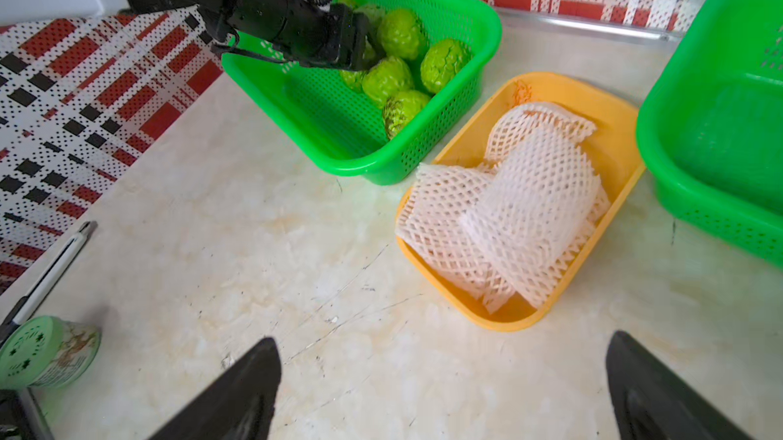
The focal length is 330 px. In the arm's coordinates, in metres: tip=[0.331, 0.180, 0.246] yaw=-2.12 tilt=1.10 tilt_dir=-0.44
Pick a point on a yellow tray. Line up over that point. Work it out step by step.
Yellow tray: at (621, 120)
Where the gripper would land: (495, 404)
Offset right in the picture ~ 0.148 m
Offset up in the picture ~ 0.216 m
Picture right, in the arm's axes = (cos(yaw), sin(yaw)) = (cos(-2.12), sin(-2.12)) = (-0.522, -0.853)
Picture up, in the arm's axes = (-sin(yaw), cos(yaw)) = (0.853, -0.522)
Move = offset right * picture right + offset up * picture up = 0.148 * (-0.522, -0.853) + 0.216 * (0.853, -0.522) = (0.107, -0.239) m
Goal = tip + move = (0.331, 0.180) + (0.107, -0.239) = (0.438, -0.059) m
Distance to move = sqrt(0.107**2 + (-0.239)**2) = 0.262 m
Already lined up (within 0.02 m)? 0.262 >= 0.02, so no
